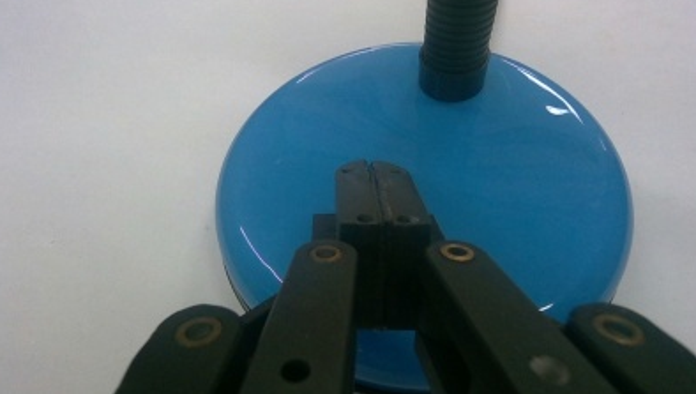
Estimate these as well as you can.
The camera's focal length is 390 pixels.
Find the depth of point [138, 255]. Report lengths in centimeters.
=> 14.6 cm
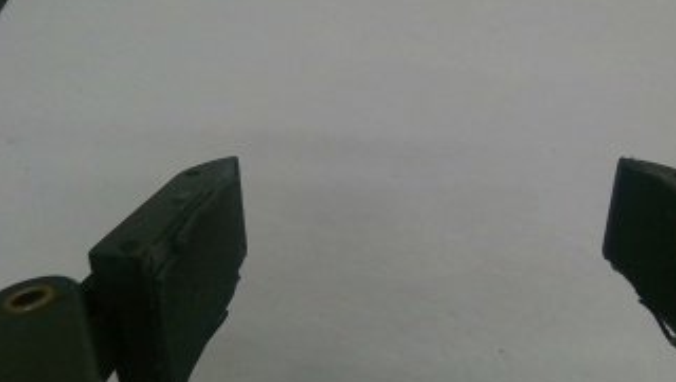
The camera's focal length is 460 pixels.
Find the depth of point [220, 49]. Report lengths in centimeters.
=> 21.5 cm
